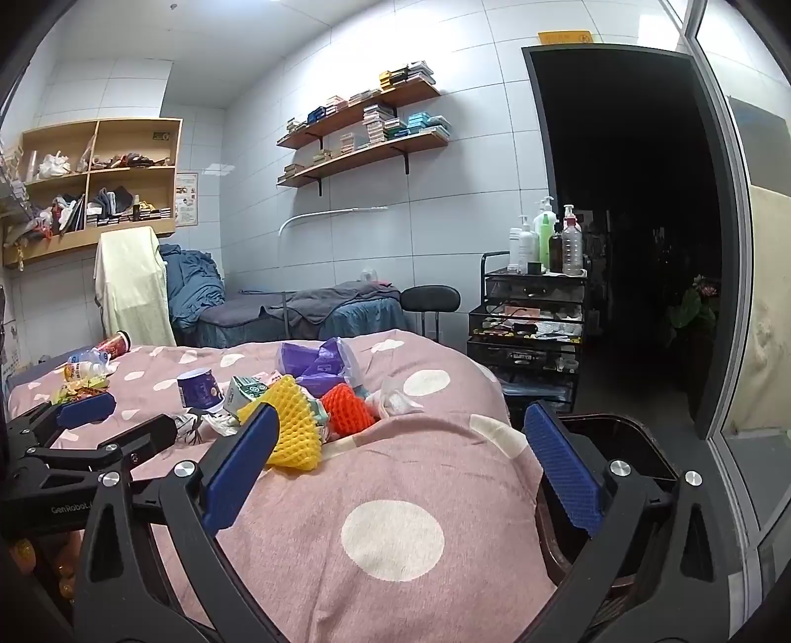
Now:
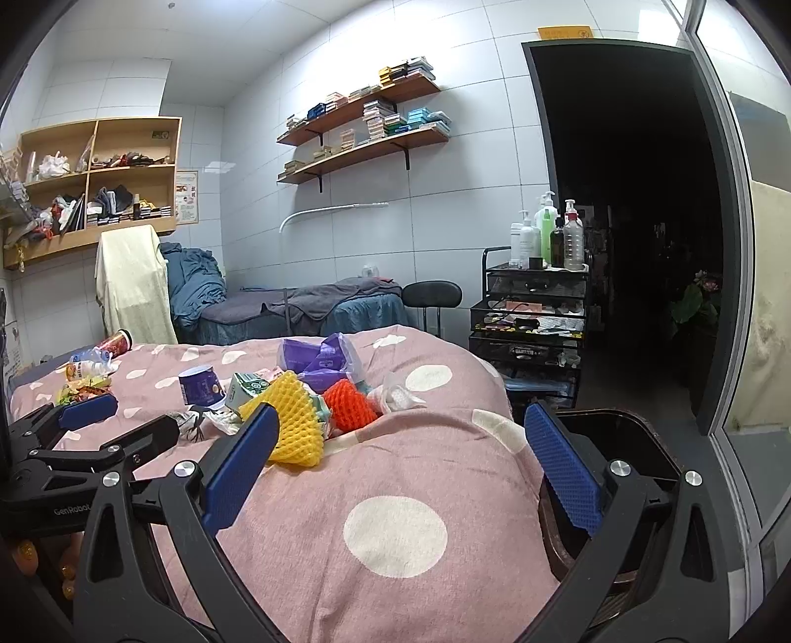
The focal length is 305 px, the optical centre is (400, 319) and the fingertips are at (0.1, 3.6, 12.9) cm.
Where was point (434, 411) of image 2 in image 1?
[432, 416]
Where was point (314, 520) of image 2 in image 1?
[311, 523]
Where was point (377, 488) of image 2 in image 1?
[375, 493]
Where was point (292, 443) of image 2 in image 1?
[290, 447]
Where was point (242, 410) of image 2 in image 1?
[240, 414]
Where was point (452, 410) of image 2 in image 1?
[450, 415]
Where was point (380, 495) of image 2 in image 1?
[378, 499]
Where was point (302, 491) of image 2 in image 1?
[300, 494]
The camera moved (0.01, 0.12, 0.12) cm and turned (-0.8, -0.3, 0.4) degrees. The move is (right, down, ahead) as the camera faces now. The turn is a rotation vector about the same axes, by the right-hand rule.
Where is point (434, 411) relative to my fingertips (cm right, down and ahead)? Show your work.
Match in image 1: (432, 416)
Lens distortion: small
Corrected for the turn = (432, 416) rotated by (0.8, 0.3, -0.4) degrees = (434, 411)
Parallax in x = 434 - 434 = 0 px, too small to triangulate
Estimated depth ≈ 31.2 cm
Right of the camera ≈ 3.5 cm
Down from the camera ≈ 9.7 cm
From the fingertips = (right, down, depth) - fingertips = (3.5, 9.7, 31.2) - (0.1, 3.6, 12.9) = (3.4, 6.1, 18.3) cm
Is that point where the fingertips would close? no
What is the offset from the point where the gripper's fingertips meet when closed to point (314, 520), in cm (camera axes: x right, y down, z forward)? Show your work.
Match in image 1: (311, 523)
Lens distortion: too large to triangulate
Estimated depth ≈ 17.2 cm
Right of the camera ≈ -6.0 cm
Down from the camera ≈ 13.9 cm
From the fingertips = (right, down, depth) - fingertips = (-6.0, 13.9, 17.2) - (0.1, 3.6, 12.9) = (-6.1, 10.3, 4.3) cm
Is that point where the fingertips would close? no
